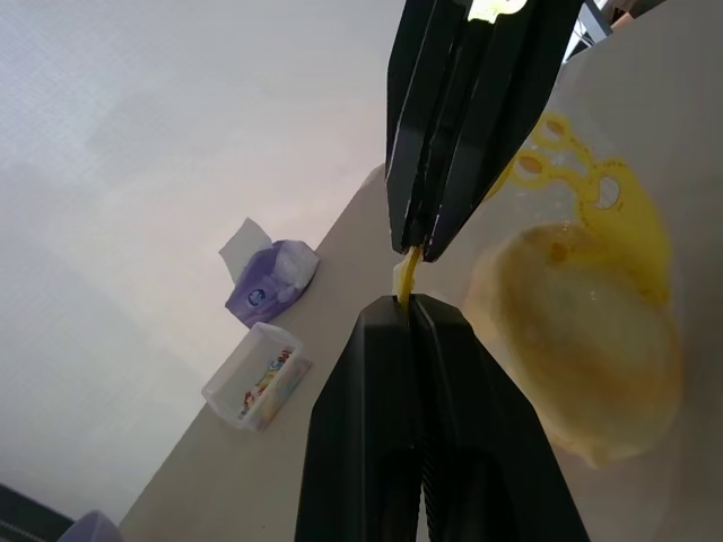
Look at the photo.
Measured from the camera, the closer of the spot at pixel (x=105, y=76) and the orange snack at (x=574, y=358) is the orange snack at (x=574, y=358).
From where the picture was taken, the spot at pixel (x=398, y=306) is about 92mm away.
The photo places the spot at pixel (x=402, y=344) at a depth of 73mm.
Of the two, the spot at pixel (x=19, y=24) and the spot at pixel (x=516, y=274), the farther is the spot at pixel (x=19, y=24).
